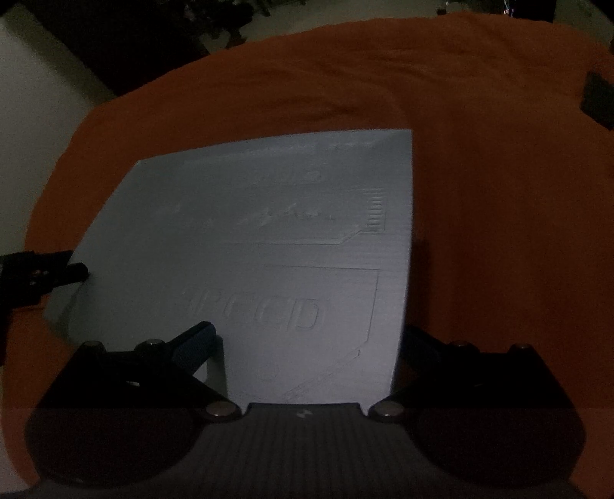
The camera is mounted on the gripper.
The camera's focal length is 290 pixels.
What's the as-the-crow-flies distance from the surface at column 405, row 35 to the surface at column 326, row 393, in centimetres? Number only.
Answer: 59.0
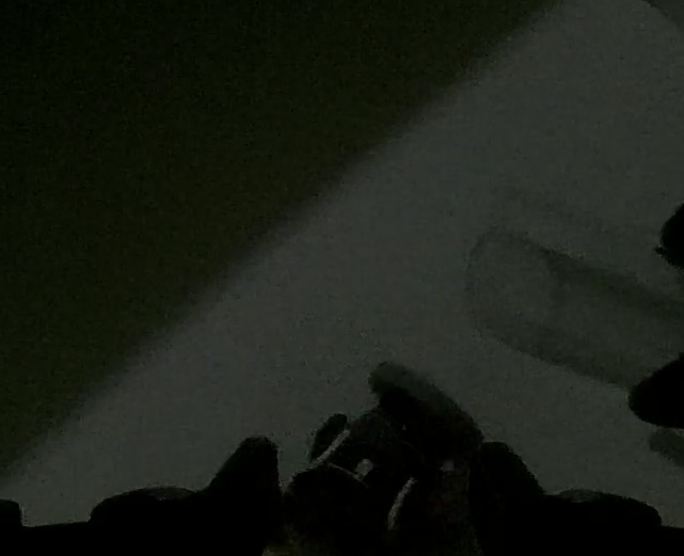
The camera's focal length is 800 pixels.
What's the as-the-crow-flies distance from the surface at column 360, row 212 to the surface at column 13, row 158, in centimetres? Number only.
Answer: 10.0
